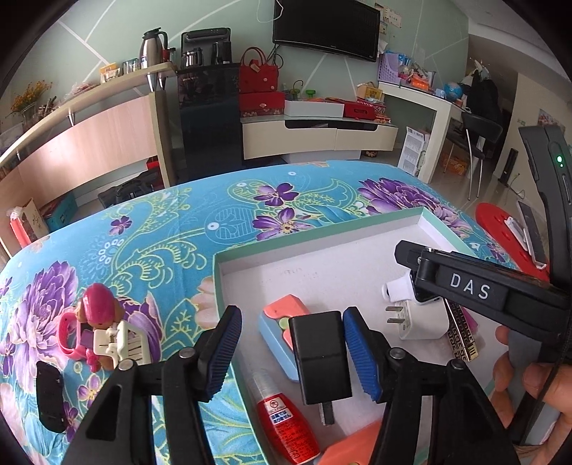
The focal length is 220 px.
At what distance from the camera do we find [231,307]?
0.367 ft

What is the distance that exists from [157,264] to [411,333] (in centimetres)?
26.6

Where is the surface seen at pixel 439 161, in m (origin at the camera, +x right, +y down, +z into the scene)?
(1.597, -0.974, 1.795)

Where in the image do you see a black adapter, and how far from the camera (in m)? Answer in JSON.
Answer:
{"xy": [320, 357], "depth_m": 0.110}

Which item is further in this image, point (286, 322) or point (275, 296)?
point (275, 296)

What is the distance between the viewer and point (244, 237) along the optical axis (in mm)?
255

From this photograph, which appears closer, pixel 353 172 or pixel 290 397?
pixel 290 397

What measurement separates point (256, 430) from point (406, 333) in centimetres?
13.5

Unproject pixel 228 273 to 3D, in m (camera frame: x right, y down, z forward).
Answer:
(-0.062, 0.022, 0.214)

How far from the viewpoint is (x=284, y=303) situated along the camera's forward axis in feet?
0.561

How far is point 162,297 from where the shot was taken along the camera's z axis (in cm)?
19.2

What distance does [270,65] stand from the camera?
100.8cm

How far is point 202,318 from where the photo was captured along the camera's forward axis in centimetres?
18.0

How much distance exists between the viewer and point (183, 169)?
1210mm

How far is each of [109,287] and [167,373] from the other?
8.22 inches

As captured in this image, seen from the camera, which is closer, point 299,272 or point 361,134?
point 299,272

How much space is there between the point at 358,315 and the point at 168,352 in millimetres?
158

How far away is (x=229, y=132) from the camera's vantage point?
102.8 cm
